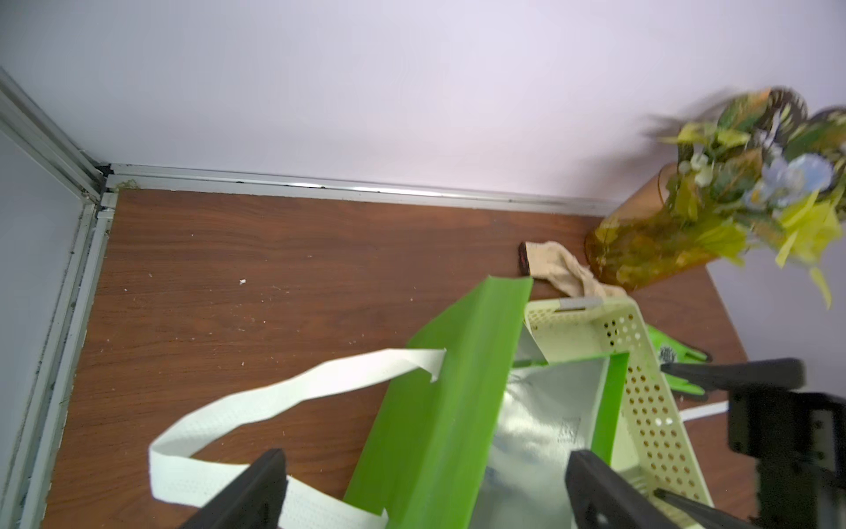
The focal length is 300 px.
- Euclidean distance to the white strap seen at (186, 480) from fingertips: 6 in
